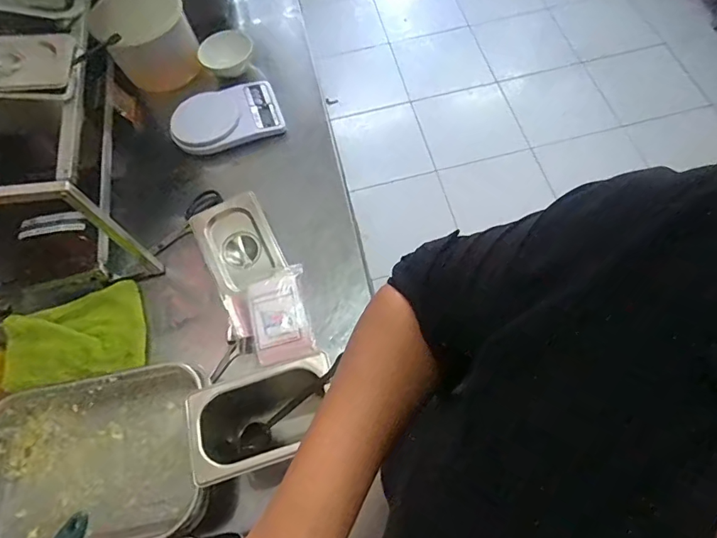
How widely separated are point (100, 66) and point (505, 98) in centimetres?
158.0

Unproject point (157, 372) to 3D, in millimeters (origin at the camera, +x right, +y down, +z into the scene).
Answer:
(-266, 138, 651)

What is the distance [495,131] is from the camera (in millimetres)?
1946

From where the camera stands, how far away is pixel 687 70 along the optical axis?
6.306ft

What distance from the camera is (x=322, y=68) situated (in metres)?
2.008

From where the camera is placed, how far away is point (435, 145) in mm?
1991

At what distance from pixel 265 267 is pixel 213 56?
484 millimetres

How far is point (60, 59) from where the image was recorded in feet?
2.230

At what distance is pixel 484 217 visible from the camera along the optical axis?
1778mm

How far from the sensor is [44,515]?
631mm

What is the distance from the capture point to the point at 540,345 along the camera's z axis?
1.018 feet

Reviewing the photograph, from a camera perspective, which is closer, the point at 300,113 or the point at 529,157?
the point at 300,113

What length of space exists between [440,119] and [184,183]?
4.424ft

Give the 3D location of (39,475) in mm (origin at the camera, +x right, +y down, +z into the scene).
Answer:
(-419, 273, 659)

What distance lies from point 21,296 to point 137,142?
13.31 inches

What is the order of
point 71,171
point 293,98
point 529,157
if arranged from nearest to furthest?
point 71,171 → point 293,98 → point 529,157

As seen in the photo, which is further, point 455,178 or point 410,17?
point 410,17

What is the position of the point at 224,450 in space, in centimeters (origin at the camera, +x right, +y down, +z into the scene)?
(-17.4, 23.9, 63.5)

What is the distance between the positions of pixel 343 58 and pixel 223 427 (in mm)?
1825

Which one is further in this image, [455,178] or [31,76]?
[455,178]

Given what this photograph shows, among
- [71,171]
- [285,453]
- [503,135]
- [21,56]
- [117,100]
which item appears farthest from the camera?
[503,135]

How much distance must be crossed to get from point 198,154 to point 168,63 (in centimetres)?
20.5

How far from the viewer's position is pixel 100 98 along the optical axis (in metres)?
0.929
